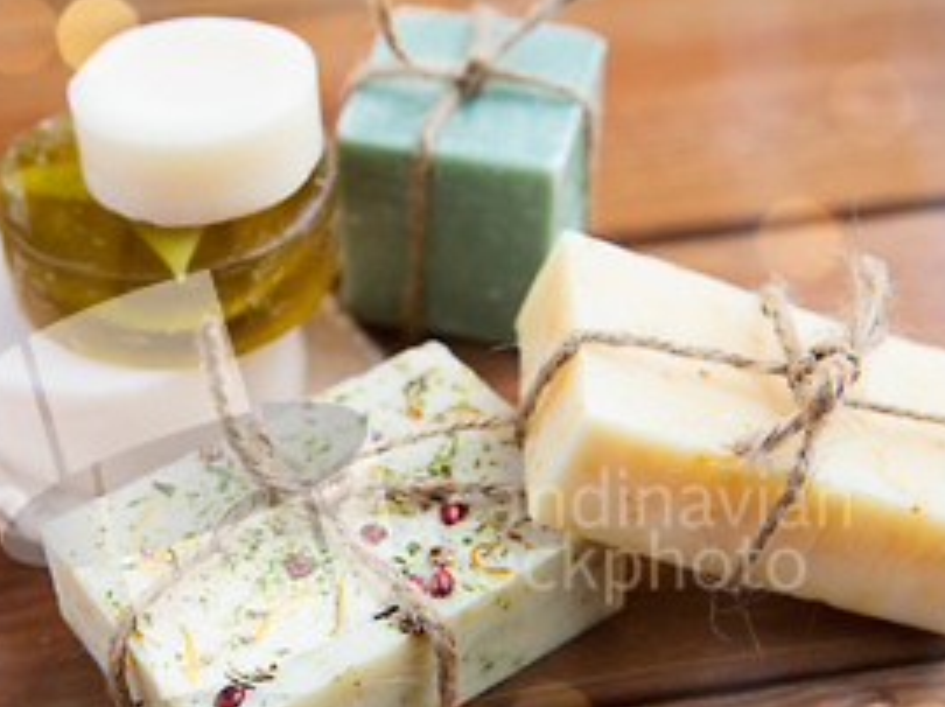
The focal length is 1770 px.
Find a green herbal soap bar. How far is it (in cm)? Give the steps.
Pixel: (320, 617)
Opposite edges: (103, 666), (600, 547)
Apparent size = sqrt((600 - 103)^2 + (666 - 547)^2) = 511 px
True size: about 8.0 cm
Distance = focal length * true size / apparent size = 1770 * 8.0 / 511 = 27.7 cm
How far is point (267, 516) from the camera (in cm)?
28.7
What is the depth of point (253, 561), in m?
0.281
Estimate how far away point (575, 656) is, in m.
0.302
